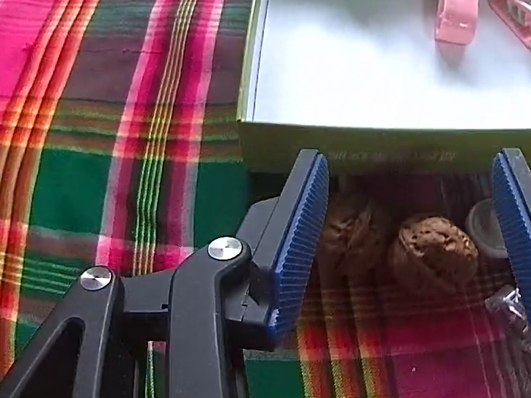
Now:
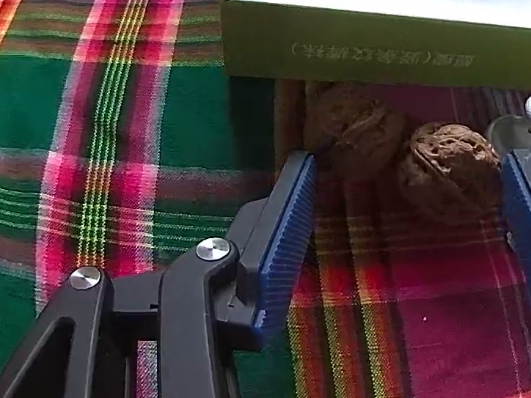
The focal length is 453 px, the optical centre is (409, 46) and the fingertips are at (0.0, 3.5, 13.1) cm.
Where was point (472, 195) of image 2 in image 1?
[447, 277]
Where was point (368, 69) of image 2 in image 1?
[364, 165]
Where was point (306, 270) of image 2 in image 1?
[316, 331]
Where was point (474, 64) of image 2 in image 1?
[457, 157]
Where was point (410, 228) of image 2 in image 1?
[402, 297]
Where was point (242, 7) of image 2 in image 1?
[255, 127]
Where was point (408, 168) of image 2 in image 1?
[395, 251]
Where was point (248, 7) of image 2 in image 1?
[261, 127]
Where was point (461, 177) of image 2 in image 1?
[435, 263]
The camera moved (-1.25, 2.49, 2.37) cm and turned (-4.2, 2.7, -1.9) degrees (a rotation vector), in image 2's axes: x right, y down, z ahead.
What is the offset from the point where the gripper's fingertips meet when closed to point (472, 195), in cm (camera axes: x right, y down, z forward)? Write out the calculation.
Match in image 1: (447, 277)
Lens distortion: significant, but it mostly cancels in the depth
With the camera's turn undone = (447, 277) rotated by (4.2, -2.7, 1.9) degrees = (418, 237)
Shift in x = 418 − 472 = -54 px
Pixels from centre = 418 − 409 = 9 px
Depth = (focal length × move right − pixels from centre × move ahead) / shift = (453 × (-1.25) − 9 × 2.37) / (-54) = (-566.25 − 21.33) / (-54) = -587.58 / (-54) = 10.9 cm
Right of the camera ≈ 1.6 cm
Down from the camera ≈ 3.8 cm
Offset = (right, down, depth) − fingertips = (1.6, 3.8, 10.9) − (0.0, 3.5, 13.1) = (1.6, 0.3, -2.2) cm
Is that point where the fingertips would close? yes
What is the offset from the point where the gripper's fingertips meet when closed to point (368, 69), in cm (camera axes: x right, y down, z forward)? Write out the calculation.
Match in image 1: (364, 165)
Lens distortion: small
With the camera's turn undone = (364, 165) rotated by (4.2, -2.7, 1.9) degrees = (340, 129)
Shift in y = 129 − 69 = 60 px
Pixels from centre = 129 − 46 = 83 px
Depth = (focal length × move down − pixels from centre × move ahead) / shift = (453 × 2.49 − 83 × 2.37) / 60 = (1127.97 − 196.71) / 60 = 931.26 / 60 = 15.5 cm
Right of the camera = (x − centre x) × depth / focal length = (368 − 409) × 15.5 / 453 = -1.4 cm
Down from the camera = (y − centre y) × depth / focal length = (69 − 46) × 15.5 / 453 = 0.8 cm
Offset = (right, down, depth) − fingertips = (-1.4, 0.8, 15.5) − (0.0, 3.5, 13.1) = (-1.4, -2.7, 2.4) cm
Is that point where the fingertips would close? no
